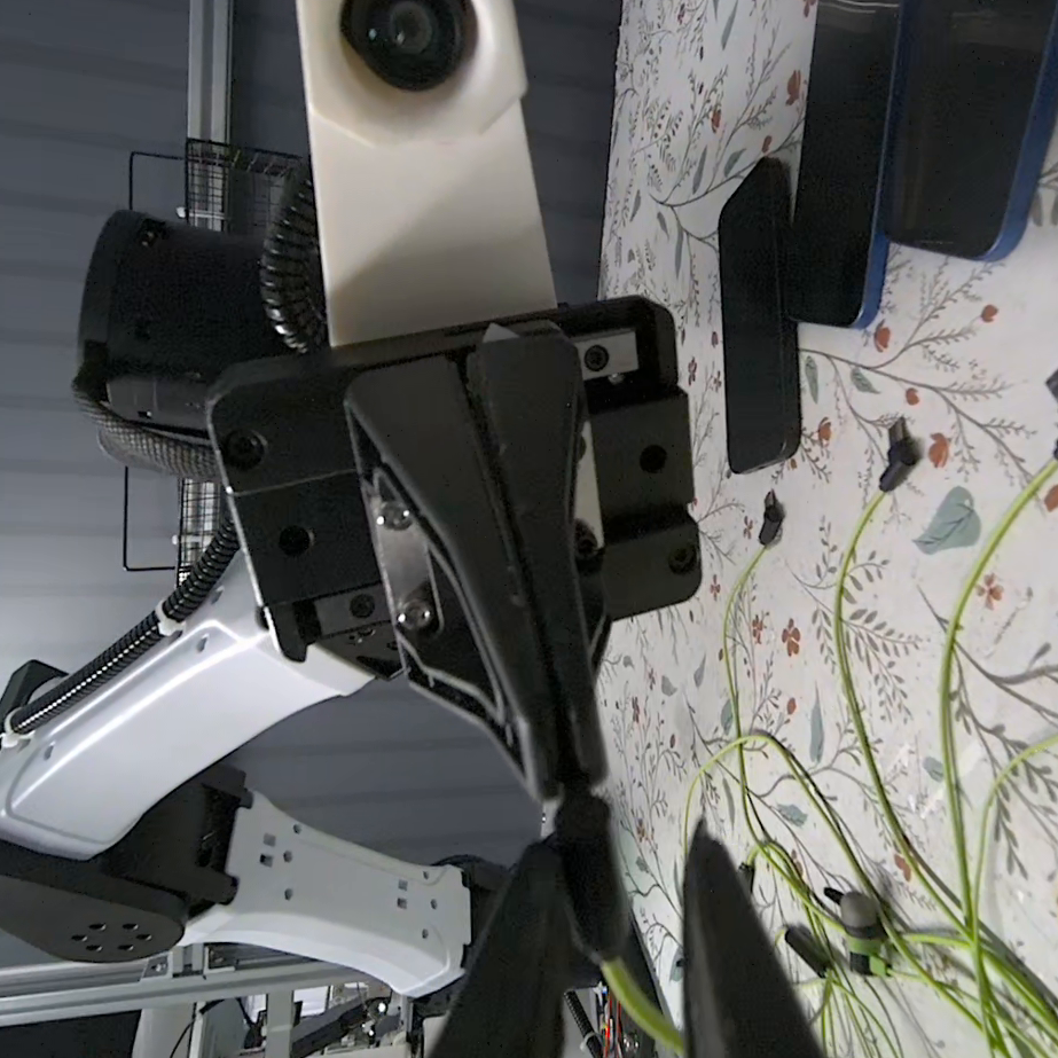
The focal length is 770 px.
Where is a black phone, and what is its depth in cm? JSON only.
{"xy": [752, 218], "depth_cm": 40.8}
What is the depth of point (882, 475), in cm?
29.2
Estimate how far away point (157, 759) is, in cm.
31.5
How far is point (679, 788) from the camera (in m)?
0.496
